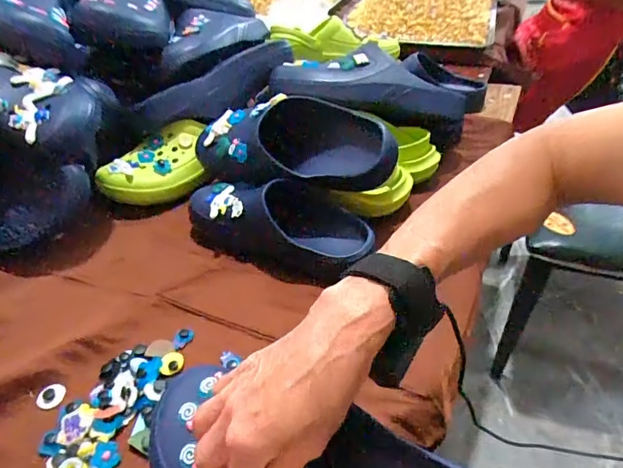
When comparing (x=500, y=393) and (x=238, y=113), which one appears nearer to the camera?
(x=238, y=113)

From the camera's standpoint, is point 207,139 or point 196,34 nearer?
point 207,139

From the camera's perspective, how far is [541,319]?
3.768 feet

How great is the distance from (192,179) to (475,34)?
2.640ft

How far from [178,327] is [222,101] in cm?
40.1

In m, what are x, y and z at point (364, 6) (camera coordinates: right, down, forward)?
(0.140, -0.600, 1.148)

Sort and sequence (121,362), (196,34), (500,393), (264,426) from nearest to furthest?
(264,426) → (121,362) → (196,34) → (500,393)

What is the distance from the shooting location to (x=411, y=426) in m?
0.39

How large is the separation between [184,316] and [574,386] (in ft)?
3.23

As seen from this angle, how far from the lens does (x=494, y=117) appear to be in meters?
0.84

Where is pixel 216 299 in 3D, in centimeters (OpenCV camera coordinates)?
(-11.2, 7.8, 51.9)

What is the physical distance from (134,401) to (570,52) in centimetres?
144.0

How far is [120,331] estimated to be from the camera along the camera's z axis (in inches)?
19.57

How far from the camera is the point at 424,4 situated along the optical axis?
1.05 metres

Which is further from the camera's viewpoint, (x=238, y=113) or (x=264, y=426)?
(x=238, y=113)

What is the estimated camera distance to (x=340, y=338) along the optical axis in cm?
25.5

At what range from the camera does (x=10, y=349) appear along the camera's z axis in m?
0.49

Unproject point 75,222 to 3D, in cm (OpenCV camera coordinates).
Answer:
(-32.0, -1.5, 60.5)

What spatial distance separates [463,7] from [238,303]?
972 millimetres

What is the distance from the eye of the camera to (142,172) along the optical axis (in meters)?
0.65

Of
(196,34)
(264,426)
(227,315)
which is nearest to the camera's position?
(264,426)

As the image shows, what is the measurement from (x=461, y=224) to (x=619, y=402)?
40.49 inches

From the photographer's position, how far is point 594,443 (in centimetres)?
92.4
